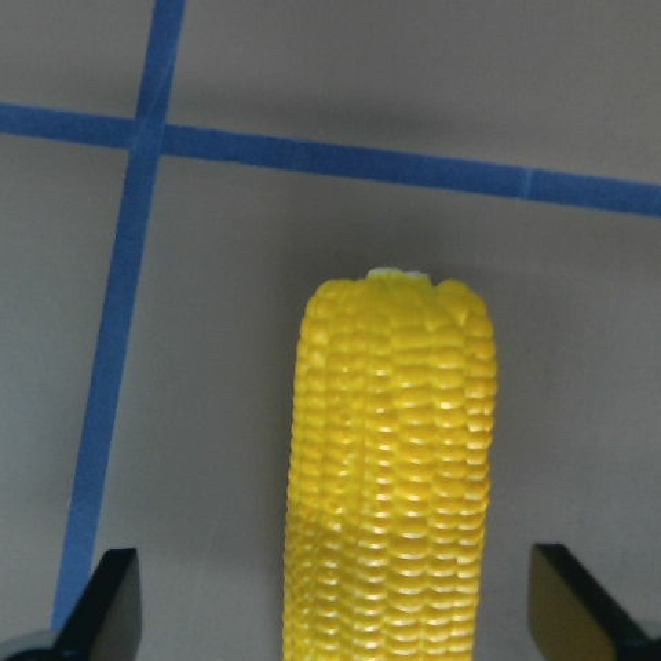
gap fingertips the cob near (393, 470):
3 centimetres
